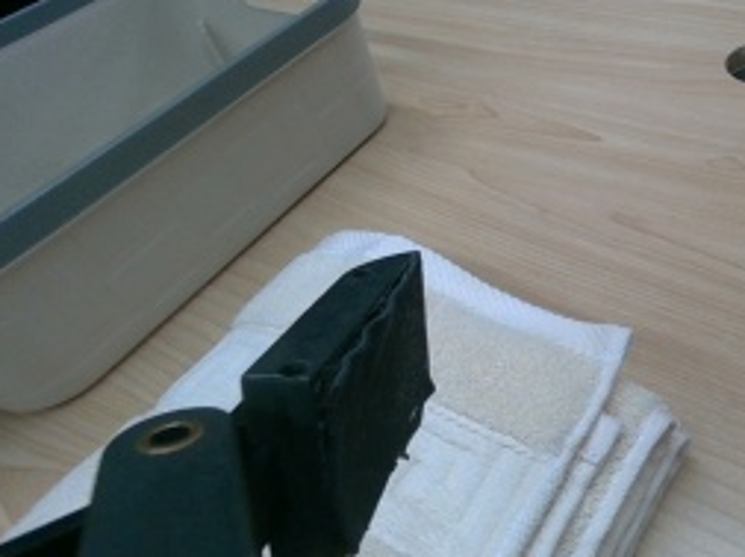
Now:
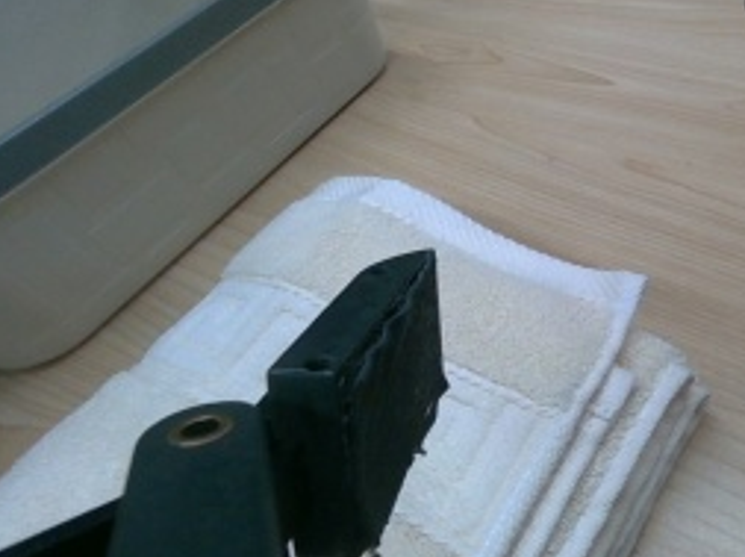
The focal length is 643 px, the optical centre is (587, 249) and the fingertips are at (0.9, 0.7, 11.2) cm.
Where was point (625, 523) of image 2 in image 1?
out of view
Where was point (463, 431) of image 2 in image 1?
[462, 475]
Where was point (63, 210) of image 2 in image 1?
[82, 261]
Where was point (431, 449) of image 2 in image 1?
[432, 492]
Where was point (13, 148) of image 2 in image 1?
[40, 206]
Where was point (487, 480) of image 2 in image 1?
[484, 521]
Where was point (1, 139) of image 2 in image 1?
[28, 199]
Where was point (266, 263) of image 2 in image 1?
[276, 314]
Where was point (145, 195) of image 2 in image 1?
[159, 246]
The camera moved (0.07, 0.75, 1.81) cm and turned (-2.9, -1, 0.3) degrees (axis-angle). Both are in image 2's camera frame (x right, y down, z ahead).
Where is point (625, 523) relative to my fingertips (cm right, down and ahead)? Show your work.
Same point in image 1: out of view, so can't triangulate
Estimated depth ≈ 17.9 cm
Right of the camera = (x − centre x) × depth / focal length = (625 − 587) × 17.9 / 643 = 1.1 cm
Down from the camera = (y − centre y) × depth / focal length = (523 − 249) × 17.9 / 643 = 7.6 cm
From the fingertips = (right, down, depth) − fingertips = (1.1, 7.6, 17.9) − (0.9, 0.7, 11.2) = (0.2, 6.9, 6.7) cm
Would closing now pinch that exact spot? no
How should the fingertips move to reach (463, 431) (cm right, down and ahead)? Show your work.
Same point in image 1: (462, 475)
Lens distortion: small
Corrected for the turn = (462, 475) rotated by (2.9, 1, -0.3) degrees = (477, 439)
Disparity in x = 477 − 463 = 14 px
Pixels from centre = 477 − 587 = -110 px
Depth = (focal length × move right − pixels from centre × move ahead) / disparity = (643 × 0.07 − (-110) × 1.81) / 14 = (45.01 − (-199.1)) / 14 = 244.11 / 14 = 17.4 cm
Right of the camera = (x − centre x) × depth / focal length = (463 − 587) × 17.4 / 643 = -3.4 cm
Down from the camera = (y − centre y) × depth / focal length = (431 − 249) × 17.4 / 643 = 4.9 cm
From the fingertips = (right, down, depth) − fingertips = (-3.4, 4.9, 17.4) − (0.9, 0.7, 11.2) = (-4.3, 4.2, 6.2) cm
Would closing now pinch that exact spot? no
